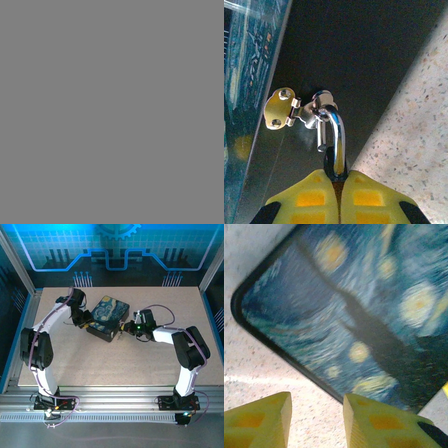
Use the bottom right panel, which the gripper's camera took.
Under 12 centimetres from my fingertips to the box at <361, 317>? Yes
